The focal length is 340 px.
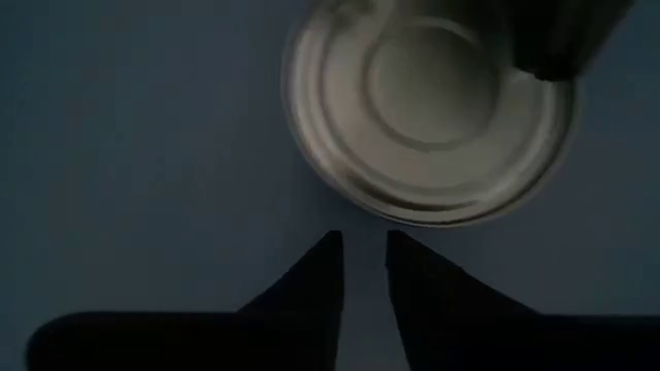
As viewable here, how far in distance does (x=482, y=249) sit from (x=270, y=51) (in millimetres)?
111

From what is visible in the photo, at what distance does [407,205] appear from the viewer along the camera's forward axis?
0.114 metres

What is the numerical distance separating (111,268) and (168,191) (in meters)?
0.035

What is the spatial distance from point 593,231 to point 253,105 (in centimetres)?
13.8

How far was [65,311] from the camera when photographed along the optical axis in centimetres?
12.1

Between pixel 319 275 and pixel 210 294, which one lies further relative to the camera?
pixel 210 294

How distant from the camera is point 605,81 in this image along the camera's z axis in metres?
0.131

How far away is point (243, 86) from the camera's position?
130 mm

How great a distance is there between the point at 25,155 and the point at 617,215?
0.745ft

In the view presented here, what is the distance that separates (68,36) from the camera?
132 mm

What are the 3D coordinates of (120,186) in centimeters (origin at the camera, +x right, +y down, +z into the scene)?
(-8.1, -0.1, 12.6)

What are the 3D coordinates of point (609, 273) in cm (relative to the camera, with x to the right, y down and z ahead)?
(10.3, 3.2, 12.3)

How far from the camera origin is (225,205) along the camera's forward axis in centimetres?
12.5

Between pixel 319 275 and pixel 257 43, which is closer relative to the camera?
pixel 319 275

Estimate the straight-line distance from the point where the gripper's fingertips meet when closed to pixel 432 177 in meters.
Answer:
0.034

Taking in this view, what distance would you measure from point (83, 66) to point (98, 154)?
36mm

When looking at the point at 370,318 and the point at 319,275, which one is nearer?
the point at 319,275

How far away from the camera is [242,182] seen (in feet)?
0.414

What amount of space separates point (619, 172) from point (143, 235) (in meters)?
0.182

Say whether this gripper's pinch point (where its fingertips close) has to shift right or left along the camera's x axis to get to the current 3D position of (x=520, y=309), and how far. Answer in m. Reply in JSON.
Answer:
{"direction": "right", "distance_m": 0.023}

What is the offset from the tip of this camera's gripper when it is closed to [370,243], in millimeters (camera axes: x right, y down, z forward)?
(4, 2, 15)

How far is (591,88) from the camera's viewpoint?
130 millimetres

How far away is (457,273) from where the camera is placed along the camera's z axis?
0.073 metres

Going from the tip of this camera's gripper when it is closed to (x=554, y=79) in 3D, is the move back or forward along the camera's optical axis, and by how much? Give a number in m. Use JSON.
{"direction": "back", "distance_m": 0.033}

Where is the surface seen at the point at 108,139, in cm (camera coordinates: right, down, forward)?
(-8.6, -1.9, 12.8)
